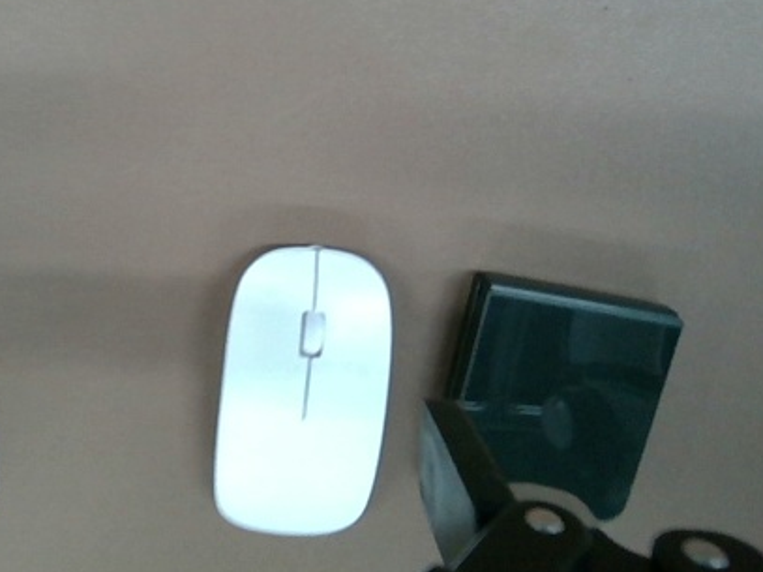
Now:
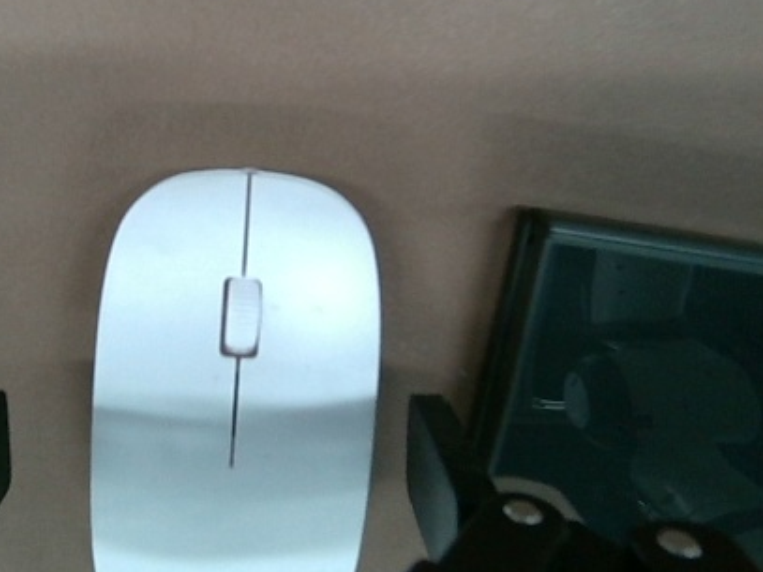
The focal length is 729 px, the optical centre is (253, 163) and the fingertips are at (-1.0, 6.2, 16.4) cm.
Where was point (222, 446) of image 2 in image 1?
[299, 407]
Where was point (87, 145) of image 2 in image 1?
[218, 228]
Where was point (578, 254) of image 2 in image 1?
[507, 302]
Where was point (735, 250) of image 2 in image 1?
[602, 300]
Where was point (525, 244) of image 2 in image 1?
[477, 295]
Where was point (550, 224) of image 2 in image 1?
[491, 282]
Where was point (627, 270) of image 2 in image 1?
[535, 312]
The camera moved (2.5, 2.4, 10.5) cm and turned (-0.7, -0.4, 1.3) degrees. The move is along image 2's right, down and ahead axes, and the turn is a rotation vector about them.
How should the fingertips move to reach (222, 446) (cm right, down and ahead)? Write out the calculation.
Match in image 1: (299, 407)
Lens distortion: small
With the camera's turn undone = (299, 407) rotated by (0.7, 0.4, -1.3) degrees = (309, 396)
Parallax in x = 309 - 222 = 87 px
Pixels from centre = 309 - 253 = 56 px
Depth = (focal length * move right - pixels from centre * move ahead) / parallax = (729 * 2.5 - 56 * 10.5) / 87 = (1822.5 - 588) / 87 = 1234.5 / 87 = 14.2 cm
Right of the camera = (x - centre x) * depth / focal length = (222 - 253) * 14.2 / 729 = -0.6 cm
Down from the camera = (y - centre y) * depth / focal length = (446 - 163) * 14.2 / 729 = 5.5 cm
Offset = (right, down, depth) - fingertips = (-0.6, 5.5, 14.2) - (-1.0, 6.2, 16.4) = (0.4, -0.7, -2.2) cm
Is that point where the fingertips would close? yes
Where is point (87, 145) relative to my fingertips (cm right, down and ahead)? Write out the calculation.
Match in image 1: (218, 228)
Lens distortion: small
With the camera's turn undone = (218, 228) rotated by (0.7, 0.4, -1.3) degrees = (225, 220)
Parallax in x = 225 - 87 = 138 px
Pixels from centre = 225 - 253 = -28 px
Depth = (focal length * move right - pixels from centre * move ahead) / parallax = (729 * 2.5 - (-28) * 10.5) / 138 = (1822.5 - (-294)) / 138 = 2116.5 / 138 = 15.3 cm
Right of the camera = (x - centre x) * depth / focal length = (87 - 253) * 15.3 / 729 = -3.5 cm
Down from the camera = (y - centre y) * depth / focal length = (145 - 163) * 15.3 / 729 = -0.4 cm
Offset = (right, down, depth) - fingertips = (-3.5, -0.4, 15.3) - (-1.0, 6.2, 16.4) = (-2.5, -6.6, -1.1) cm
Is that point where the fingertips would close? no
